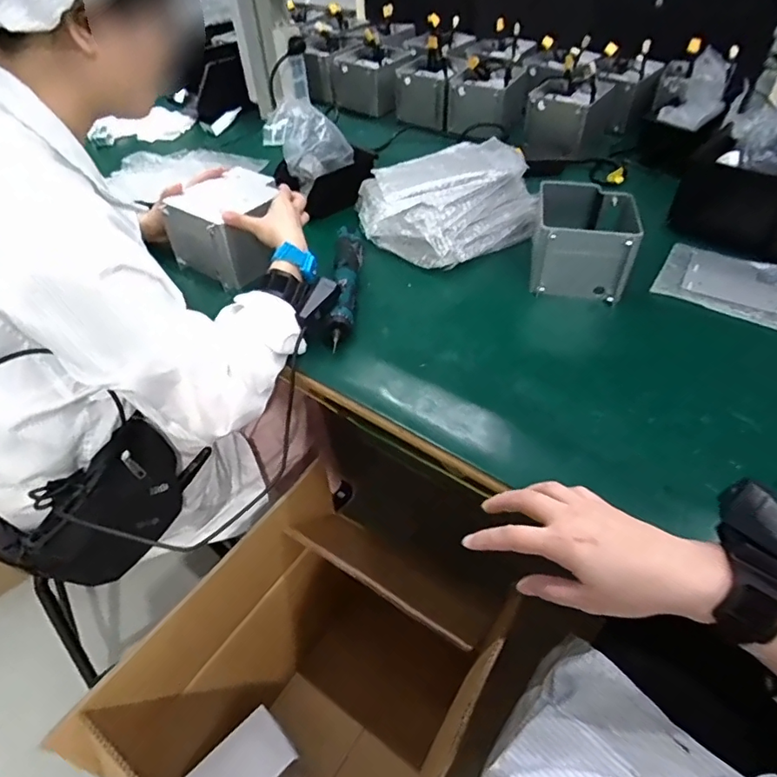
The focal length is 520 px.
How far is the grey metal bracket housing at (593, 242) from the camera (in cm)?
75.0
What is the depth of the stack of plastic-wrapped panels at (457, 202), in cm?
83.6
